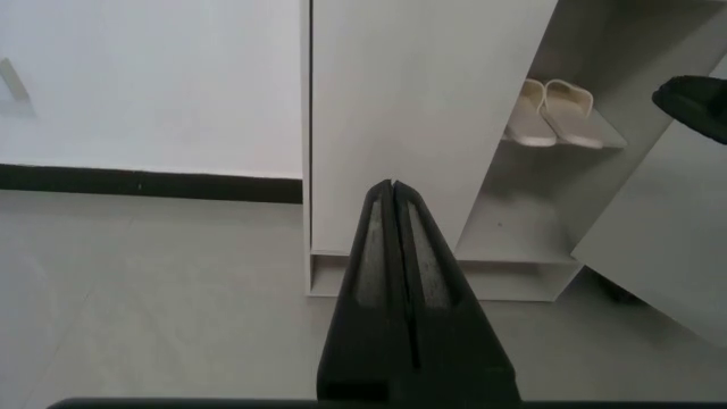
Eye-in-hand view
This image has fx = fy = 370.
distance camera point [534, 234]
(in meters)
0.736m

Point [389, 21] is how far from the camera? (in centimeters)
37.7cm

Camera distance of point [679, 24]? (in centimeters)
51.2cm

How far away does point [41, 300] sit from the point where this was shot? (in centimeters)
69.3cm

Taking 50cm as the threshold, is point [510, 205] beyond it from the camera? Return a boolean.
True

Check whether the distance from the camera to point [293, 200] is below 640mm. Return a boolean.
False

